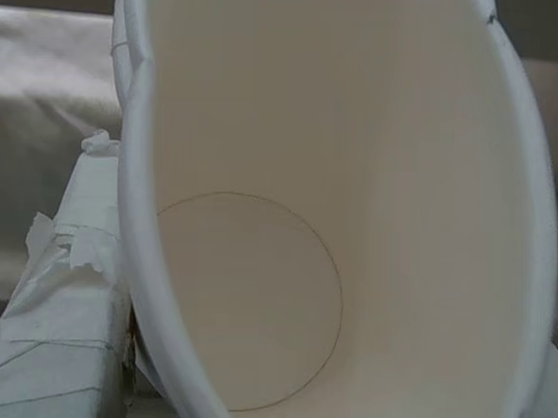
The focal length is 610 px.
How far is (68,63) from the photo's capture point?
0.62 m

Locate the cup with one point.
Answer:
(330,200)

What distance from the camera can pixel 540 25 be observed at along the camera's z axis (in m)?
0.39

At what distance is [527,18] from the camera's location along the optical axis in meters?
0.38

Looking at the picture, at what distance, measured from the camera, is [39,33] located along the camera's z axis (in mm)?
624
